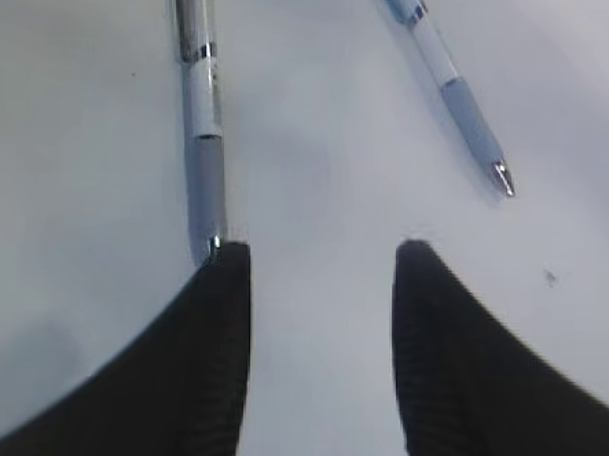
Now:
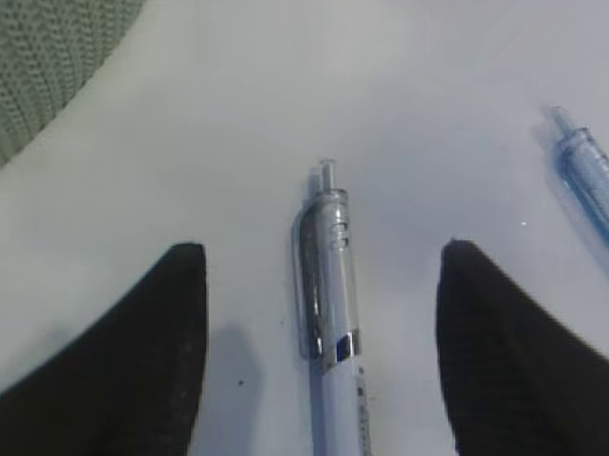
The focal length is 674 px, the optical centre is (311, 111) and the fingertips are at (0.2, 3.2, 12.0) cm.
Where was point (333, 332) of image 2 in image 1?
[198, 43]
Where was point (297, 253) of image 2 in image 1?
out of view
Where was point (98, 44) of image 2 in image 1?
out of view
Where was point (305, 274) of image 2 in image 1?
[179, 8]
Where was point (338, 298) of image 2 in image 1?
[201, 22]
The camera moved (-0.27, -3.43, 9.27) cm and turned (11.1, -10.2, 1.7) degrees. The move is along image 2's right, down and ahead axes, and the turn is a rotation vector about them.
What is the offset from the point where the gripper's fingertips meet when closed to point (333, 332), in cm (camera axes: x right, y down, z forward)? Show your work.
Same point in image 1: (198, 43)
Lens distortion: small
Corrected for the turn = (198, 43) rotated by (-11.1, 10.2, -1.7) degrees = (319, 176)
Shift in y = 176 - 332 = -156 px
Pixels from centre = 176 - 111 = 65 px
Depth = (focal length · move down - pixels from centre · move ahead) / shift = (674 · (-3.43) - 65 · 9.27) / (-156) = (-2311.82 - 602.55) / (-156) = -2914.37 / (-156) = 18.7 cm
Right of the camera = (x - centre x) · depth / focal length = (333 - 311) · 18.7 / 674 = 0.6 cm
Down from the camera = (y - centre y) · depth / focal length = (332 - 111) · 18.7 / 674 = 6.1 cm
Offset = (right, down, depth) - fingertips = (0.6, 6.1, 18.7) - (0.2, 3.2, 12.0) = (0.4, 2.9, 6.7) cm
Between the fingers? no
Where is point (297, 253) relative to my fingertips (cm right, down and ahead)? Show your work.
Same point in image 1: out of view, so can't triangulate
Estimated depth ≈ 20.6 cm
Right of the camera = (x - centre x) · depth / focal length = (297 - 311) · 20.6 / 674 = -0.4 cm
Down from the camera = (y - centre y) · depth / focal length = (253 - 111) · 20.6 / 674 = 4.3 cm
Offset = (right, down, depth) - fingertips = (-0.4, 4.3, 20.6) - (0.2, 3.2, 12.0) = (-0.6, 1.1, 8.6) cm
Between the fingers? no
